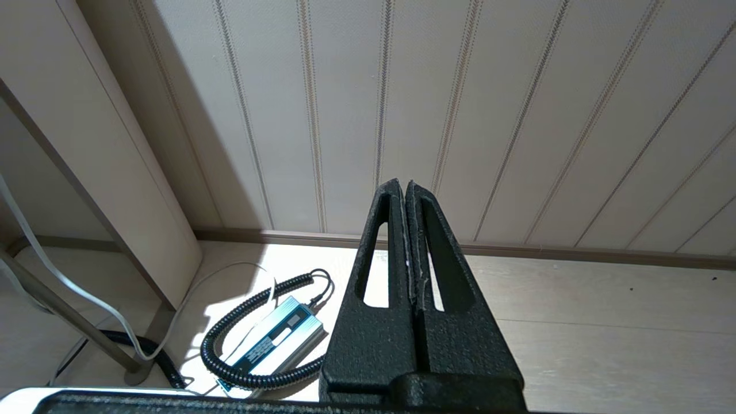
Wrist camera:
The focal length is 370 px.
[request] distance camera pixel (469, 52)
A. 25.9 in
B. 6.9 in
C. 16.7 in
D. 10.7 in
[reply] C
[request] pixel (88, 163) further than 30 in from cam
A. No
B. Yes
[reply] A
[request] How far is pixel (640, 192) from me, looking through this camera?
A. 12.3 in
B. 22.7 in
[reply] B
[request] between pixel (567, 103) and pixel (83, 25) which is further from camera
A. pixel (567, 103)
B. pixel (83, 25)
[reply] A
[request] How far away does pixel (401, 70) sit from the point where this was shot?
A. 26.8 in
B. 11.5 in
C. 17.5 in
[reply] C
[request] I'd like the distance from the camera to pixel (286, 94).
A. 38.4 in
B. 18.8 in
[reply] B
